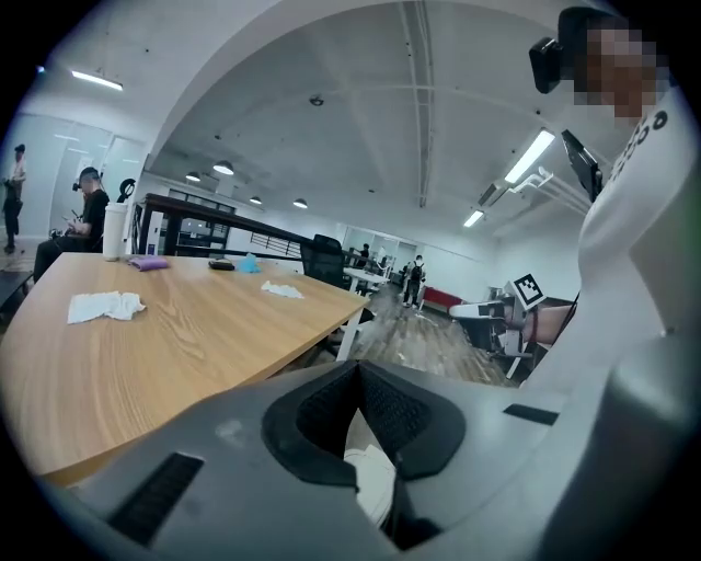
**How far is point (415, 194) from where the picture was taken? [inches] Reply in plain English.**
In camera coordinates, point (415, 194) has a depth of 180.2 in.

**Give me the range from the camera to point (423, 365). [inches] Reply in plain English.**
The distance from the camera to point (423, 365) is 70.1 in.

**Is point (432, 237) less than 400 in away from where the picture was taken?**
Yes.

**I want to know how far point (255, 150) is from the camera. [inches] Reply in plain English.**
The distance from the camera to point (255, 150) is 142.8 in.

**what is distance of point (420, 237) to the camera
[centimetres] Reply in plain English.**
The distance from the camera to point (420, 237) is 509.5 cm.

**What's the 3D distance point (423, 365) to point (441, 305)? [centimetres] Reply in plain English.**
Point (423, 365) and point (441, 305) are 342.7 cm apart.

